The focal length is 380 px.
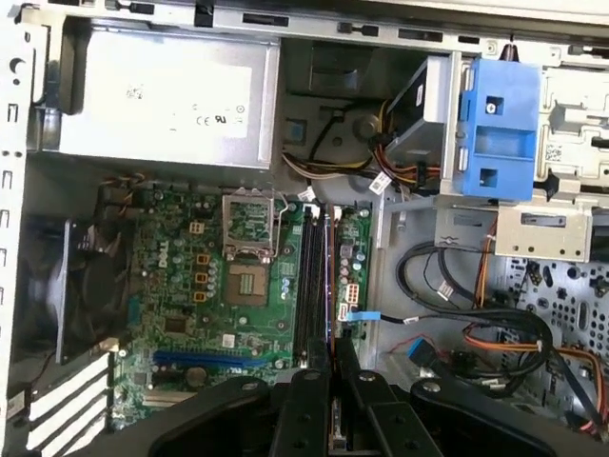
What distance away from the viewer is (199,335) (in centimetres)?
37.3

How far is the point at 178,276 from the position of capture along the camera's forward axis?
1.210ft

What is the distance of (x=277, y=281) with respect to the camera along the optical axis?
0.374 m

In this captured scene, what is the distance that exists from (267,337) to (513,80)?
29.5 centimetres

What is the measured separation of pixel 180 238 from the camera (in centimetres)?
36.6

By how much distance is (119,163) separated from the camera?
9.89 inches

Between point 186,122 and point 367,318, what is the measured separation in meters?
0.240

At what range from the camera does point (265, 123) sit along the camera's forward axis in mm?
229

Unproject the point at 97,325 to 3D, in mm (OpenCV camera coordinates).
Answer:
(-152, 68, 274)

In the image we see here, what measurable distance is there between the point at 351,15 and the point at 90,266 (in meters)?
0.235

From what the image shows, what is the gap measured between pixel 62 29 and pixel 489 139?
25.9 cm

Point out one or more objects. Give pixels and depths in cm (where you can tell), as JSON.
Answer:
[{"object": "blue drive latch", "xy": [500, 129], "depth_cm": 22.2}, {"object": "ram", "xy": [329, 287]}, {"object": "CPU socket", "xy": [246, 280], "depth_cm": 37.1}]

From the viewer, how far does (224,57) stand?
0.747ft

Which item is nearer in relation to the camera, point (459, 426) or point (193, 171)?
point (459, 426)

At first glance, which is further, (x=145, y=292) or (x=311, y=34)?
(x=145, y=292)

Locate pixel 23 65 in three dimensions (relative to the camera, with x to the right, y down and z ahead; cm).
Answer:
(-16.0, -9.5, 21.1)

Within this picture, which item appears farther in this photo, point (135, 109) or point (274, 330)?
point (274, 330)

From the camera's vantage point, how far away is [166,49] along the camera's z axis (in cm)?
22.7
